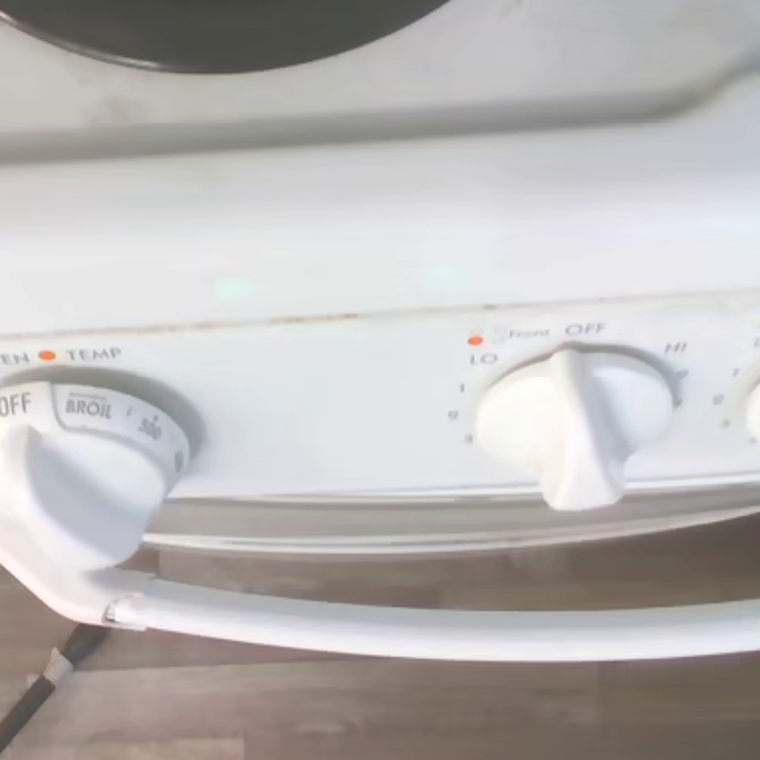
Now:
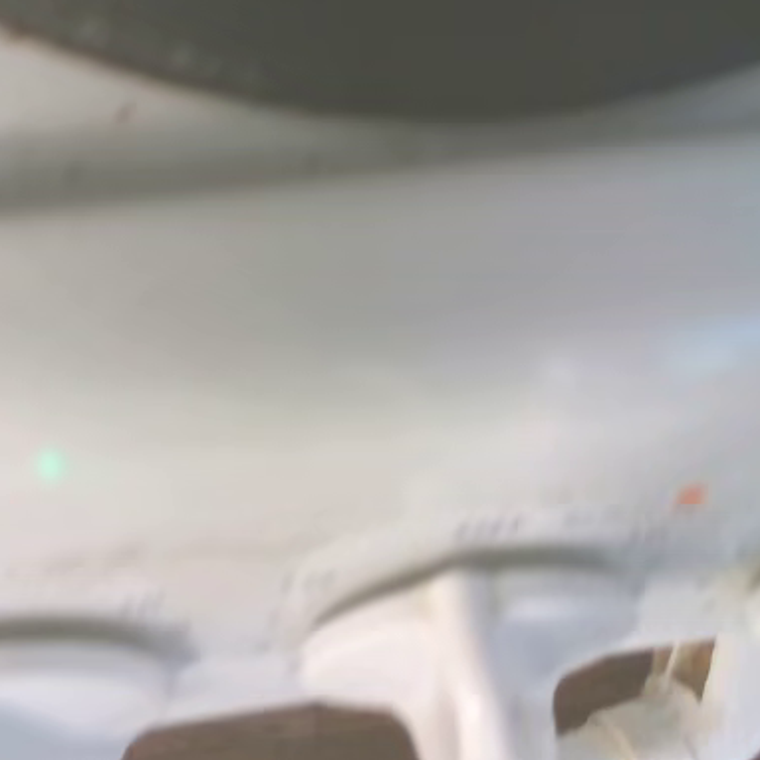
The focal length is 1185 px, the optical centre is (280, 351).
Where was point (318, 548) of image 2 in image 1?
out of view
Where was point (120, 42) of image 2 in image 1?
out of view
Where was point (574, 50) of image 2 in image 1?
out of view
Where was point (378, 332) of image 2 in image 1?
out of view
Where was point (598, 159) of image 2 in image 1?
out of view
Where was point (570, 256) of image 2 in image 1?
out of view
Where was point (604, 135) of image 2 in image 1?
out of view
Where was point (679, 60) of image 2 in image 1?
out of view
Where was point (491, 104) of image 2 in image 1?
out of view
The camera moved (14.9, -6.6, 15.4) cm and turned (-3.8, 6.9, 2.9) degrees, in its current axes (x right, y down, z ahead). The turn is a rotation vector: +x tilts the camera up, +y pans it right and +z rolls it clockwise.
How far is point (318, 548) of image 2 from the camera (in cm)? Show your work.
Same point in image 1: out of view, so can't triangulate
Depth ≈ 15.2 cm
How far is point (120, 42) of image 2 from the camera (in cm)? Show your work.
Same point in image 1: out of view, so can't triangulate
Depth ≈ 12.7 cm
